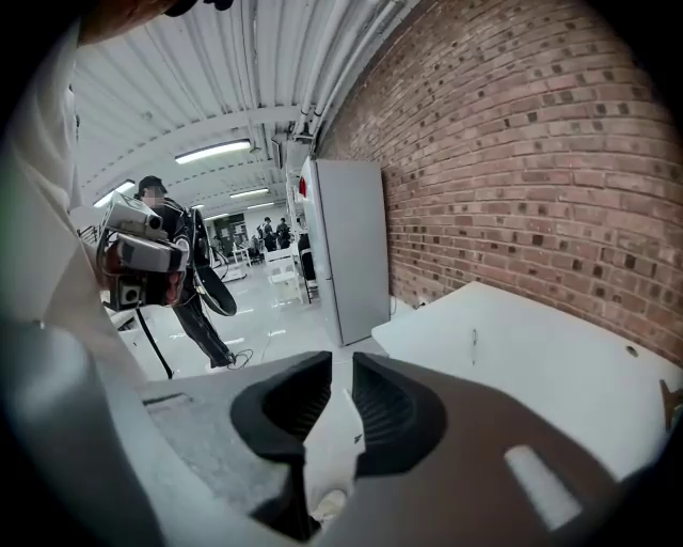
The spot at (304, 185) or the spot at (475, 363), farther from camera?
the spot at (304, 185)
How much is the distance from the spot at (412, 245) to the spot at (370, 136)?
105.4 cm
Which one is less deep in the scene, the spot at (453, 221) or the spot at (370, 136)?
the spot at (453, 221)
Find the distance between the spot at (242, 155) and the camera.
271.6 cm
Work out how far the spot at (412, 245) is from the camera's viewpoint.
110.0 cm
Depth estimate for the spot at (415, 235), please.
104.8 cm
